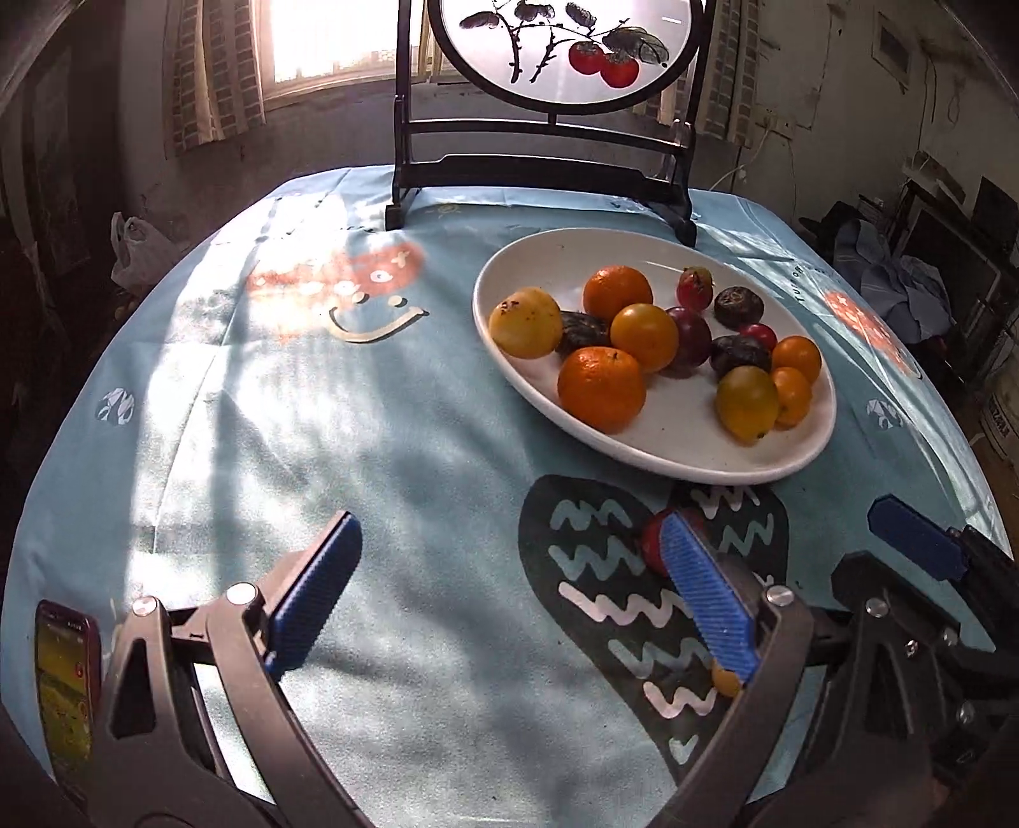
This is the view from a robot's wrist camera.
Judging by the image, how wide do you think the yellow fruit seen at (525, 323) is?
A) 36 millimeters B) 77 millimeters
A) 36 millimeters
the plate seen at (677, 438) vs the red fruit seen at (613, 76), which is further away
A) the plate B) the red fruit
B) the red fruit
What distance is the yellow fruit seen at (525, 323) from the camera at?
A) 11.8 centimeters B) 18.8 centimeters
B) 18.8 centimeters
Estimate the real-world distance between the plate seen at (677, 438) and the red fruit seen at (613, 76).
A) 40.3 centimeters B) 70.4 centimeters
A) 40.3 centimeters
